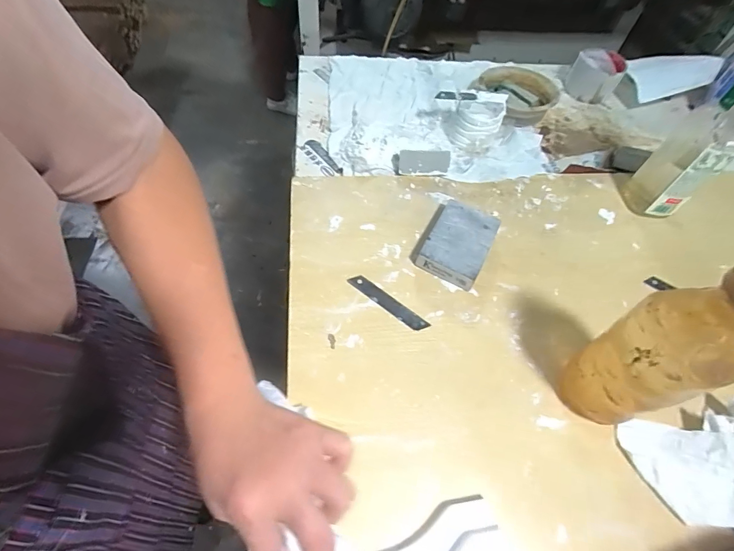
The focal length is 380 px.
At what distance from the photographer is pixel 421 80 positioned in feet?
2.236

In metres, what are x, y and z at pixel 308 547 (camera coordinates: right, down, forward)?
(-0.036, 0.167, 0.233)

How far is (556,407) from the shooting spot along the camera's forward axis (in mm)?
373

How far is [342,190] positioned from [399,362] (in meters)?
0.242

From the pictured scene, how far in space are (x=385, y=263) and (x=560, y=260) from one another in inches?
8.52

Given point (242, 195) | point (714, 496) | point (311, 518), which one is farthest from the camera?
point (242, 195)

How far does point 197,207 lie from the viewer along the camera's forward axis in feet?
1.016

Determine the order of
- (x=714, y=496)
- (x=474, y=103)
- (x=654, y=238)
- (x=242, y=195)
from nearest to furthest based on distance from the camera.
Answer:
(x=714, y=496), (x=654, y=238), (x=474, y=103), (x=242, y=195)

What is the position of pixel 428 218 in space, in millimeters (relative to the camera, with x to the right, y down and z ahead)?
(78, -73, 487)

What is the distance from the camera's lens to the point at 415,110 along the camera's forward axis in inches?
24.39

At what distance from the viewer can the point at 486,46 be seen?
139.0cm

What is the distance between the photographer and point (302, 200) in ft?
1.611

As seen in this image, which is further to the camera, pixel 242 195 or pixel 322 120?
pixel 242 195

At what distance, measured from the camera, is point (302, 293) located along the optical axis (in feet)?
1.361

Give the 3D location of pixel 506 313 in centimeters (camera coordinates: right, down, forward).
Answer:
(15.5, 4.2, 42.4)

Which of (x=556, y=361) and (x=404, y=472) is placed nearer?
(x=404, y=472)

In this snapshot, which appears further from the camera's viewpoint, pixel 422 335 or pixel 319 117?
pixel 319 117

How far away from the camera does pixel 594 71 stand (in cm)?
66.7

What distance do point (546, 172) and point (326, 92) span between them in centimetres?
37.7

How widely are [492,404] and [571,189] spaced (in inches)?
13.43

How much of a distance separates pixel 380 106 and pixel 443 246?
0.326 meters

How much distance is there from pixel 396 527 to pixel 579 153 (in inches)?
22.64

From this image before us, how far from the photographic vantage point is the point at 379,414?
0.358 m
